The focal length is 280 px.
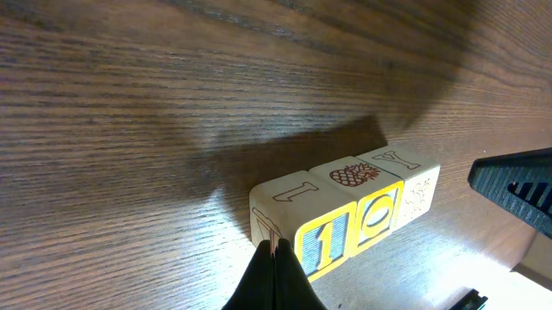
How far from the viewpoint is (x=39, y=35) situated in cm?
6.3

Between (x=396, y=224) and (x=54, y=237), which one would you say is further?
(x=396, y=224)

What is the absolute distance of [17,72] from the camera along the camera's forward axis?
0.208 feet

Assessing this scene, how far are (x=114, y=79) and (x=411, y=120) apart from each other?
15.2 centimetres

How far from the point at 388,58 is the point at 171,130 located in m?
0.106

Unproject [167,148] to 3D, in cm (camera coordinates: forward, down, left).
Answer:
(8.8, -0.2, 3.4)

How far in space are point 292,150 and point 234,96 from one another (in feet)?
0.117

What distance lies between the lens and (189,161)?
9.4cm

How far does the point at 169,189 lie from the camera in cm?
9.3

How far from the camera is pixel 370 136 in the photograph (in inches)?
5.74

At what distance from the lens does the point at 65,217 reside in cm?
7.8

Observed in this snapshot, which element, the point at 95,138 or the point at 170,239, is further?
the point at 170,239

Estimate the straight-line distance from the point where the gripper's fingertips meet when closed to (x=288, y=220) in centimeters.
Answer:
1.3

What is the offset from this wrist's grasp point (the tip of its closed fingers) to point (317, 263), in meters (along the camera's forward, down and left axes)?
(0.008, 0.006, -0.016)

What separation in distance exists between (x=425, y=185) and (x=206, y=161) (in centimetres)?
10.3

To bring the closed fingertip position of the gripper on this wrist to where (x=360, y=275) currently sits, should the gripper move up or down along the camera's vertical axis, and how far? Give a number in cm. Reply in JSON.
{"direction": "down", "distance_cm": 4.9}

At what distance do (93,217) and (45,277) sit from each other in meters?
0.021

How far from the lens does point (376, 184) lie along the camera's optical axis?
0.382 ft

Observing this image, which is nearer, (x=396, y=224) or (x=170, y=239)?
(x=170, y=239)

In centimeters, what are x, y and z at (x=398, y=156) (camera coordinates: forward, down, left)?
(14.4, 0.0, -6.3)

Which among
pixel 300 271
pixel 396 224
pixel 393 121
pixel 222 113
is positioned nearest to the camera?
pixel 300 271

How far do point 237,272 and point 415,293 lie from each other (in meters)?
0.228

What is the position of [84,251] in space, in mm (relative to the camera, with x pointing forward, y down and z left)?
(84, 29, 58)

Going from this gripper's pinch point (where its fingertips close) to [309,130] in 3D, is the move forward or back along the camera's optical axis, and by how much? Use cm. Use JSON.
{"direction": "forward", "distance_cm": 2.5}

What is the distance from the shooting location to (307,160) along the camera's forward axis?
4.93 inches

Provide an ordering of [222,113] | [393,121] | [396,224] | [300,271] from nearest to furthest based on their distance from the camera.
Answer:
[300,271]
[222,113]
[396,224]
[393,121]

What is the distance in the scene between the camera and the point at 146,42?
0.248 ft
